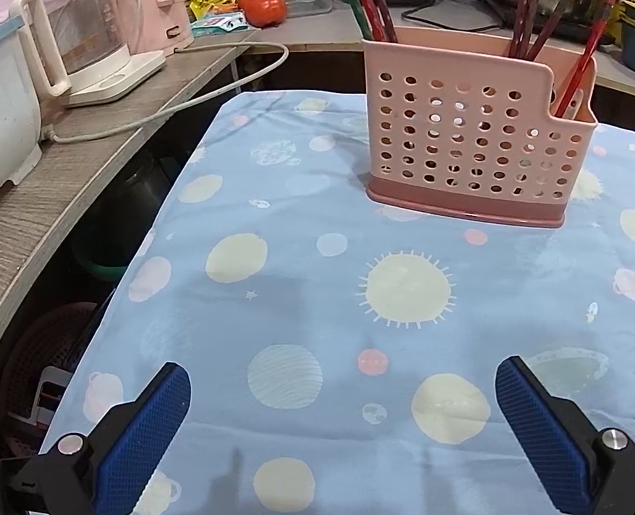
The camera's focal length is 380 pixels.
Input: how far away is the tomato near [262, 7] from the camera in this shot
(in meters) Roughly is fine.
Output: ~0.66 m
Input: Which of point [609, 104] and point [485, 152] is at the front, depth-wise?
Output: point [485, 152]
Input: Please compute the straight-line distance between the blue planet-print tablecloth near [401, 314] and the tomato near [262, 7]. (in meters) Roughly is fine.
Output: ~0.71 m
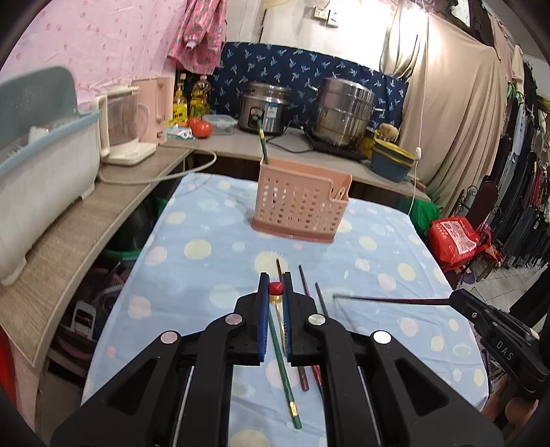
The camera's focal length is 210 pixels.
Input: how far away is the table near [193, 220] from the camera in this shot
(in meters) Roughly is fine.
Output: ~0.44 m
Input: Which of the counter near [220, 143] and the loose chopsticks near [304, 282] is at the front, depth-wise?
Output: the loose chopsticks
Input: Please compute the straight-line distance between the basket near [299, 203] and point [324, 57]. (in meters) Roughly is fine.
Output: ~1.11 m
